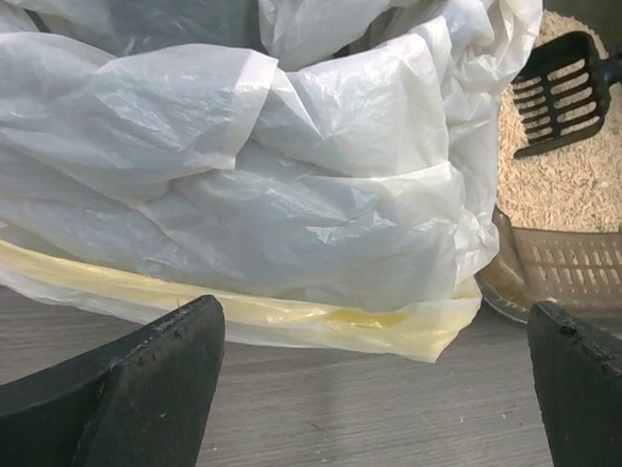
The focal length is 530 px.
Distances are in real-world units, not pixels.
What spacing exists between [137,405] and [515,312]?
29.1cm

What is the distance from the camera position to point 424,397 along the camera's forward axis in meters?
0.374

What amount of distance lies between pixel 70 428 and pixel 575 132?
0.444 metres

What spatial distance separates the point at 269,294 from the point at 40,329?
0.783 ft

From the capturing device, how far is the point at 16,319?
0.366 m

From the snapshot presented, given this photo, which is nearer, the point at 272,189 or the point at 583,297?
the point at 272,189

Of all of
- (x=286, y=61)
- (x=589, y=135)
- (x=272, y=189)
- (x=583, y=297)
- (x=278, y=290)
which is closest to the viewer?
(x=272, y=189)

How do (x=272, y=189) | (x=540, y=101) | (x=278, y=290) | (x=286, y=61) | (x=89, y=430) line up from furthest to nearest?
(x=540, y=101) → (x=286, y=61) → (x=278, y=290) → (x=272, y=189) → (x=89, y=430)

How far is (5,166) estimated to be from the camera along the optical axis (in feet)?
0.543

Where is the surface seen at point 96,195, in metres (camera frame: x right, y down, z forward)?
(-0.067, -0.012, 0.177)

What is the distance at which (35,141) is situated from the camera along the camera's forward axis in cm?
15.0

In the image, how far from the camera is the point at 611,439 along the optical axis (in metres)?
0.087

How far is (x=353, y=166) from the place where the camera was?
0.533 feet

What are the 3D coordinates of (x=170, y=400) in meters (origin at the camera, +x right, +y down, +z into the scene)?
(-0.030, 0.036, 0.116)

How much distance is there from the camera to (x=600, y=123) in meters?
0.409

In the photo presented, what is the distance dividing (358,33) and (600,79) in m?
0.294

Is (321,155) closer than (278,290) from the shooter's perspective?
Yes

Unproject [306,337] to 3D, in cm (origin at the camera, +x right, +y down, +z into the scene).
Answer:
(-0.1, 4.0, 20.4)

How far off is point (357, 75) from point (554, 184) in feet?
1.171

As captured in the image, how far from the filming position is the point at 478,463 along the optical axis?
360 mm

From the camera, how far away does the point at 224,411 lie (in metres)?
0.357

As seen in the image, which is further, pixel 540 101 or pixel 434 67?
pixel 540 101

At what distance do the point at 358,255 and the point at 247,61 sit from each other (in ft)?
0.240
